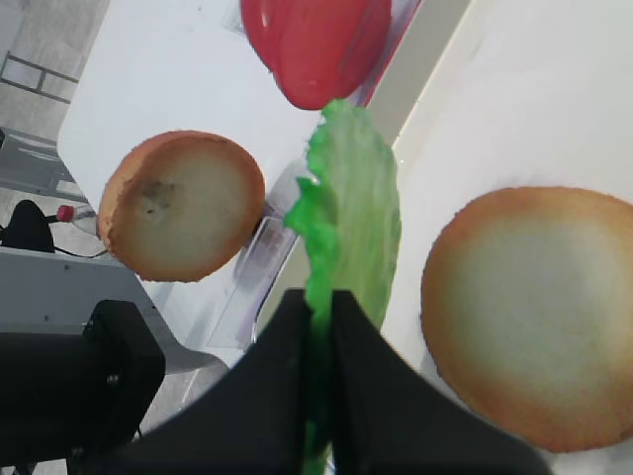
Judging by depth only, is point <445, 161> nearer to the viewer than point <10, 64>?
Yes.
